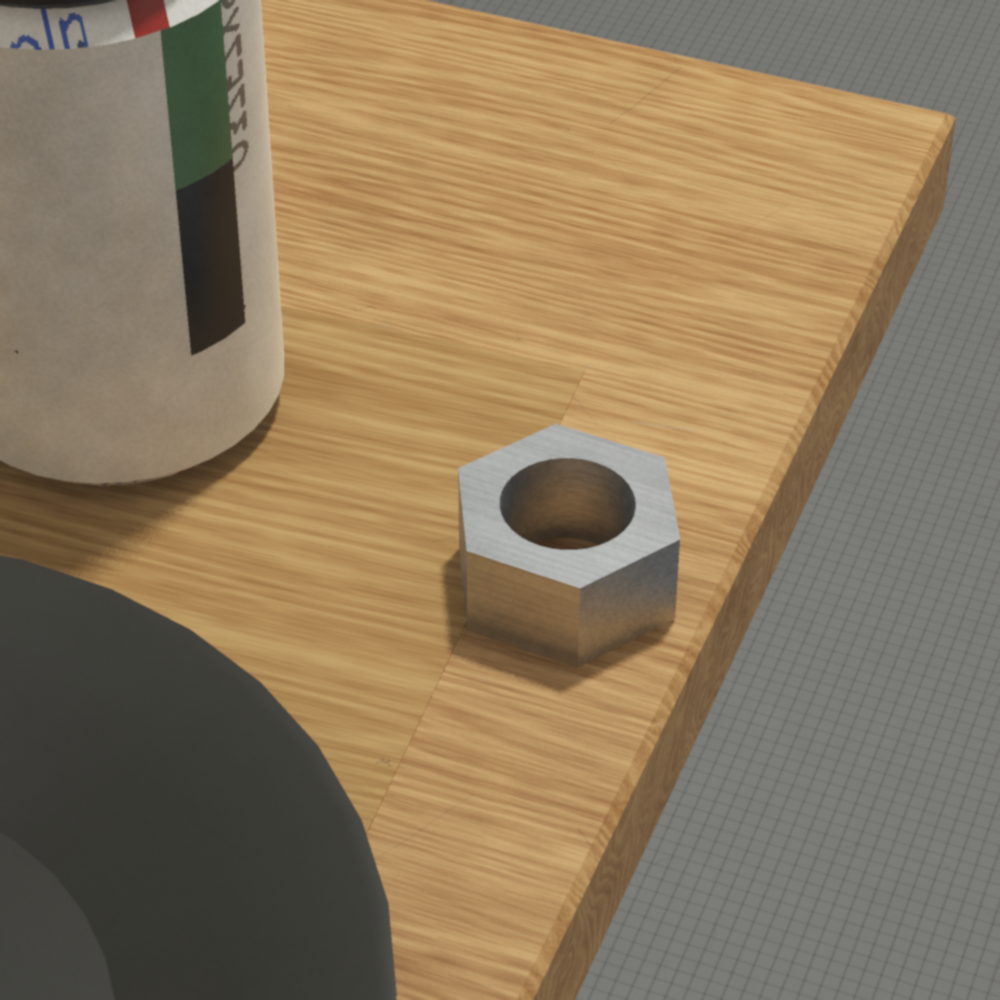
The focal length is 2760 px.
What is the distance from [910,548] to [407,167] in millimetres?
1325

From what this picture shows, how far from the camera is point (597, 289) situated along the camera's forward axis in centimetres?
58.4

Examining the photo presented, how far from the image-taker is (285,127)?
627mm

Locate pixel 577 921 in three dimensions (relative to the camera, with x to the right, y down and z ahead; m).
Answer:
(0.013, 0.071, 0.466)

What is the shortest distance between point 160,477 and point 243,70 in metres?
0.087

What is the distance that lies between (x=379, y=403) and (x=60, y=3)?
12.5 cm

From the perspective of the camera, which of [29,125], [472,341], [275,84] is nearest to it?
[29,125]

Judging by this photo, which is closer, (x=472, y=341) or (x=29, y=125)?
(x=29, y=125)

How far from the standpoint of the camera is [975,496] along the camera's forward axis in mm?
1940

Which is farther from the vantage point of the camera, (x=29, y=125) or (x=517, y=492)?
(x=517, y=492)

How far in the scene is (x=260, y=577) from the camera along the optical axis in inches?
20.40

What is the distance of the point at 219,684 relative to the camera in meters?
0.471

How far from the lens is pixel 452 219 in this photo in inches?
23.69

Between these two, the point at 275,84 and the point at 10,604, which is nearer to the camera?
the point at 10,604

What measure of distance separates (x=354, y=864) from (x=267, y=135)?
0.146 meters

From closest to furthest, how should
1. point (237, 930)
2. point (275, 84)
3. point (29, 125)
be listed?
point (237, 930) < point (29, 125) < point (275, 84)

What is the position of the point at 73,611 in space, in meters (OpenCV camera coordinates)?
(-0.075, 0.020, 0.485)

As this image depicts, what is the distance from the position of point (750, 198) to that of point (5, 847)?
235mm

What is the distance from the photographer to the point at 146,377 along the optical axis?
513 mm

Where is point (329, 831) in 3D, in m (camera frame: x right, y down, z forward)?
(-0.028, 0.054, 0.447)

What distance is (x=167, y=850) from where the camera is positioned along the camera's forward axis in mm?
456

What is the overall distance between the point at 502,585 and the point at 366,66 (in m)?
0.193

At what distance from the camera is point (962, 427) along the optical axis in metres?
1.995
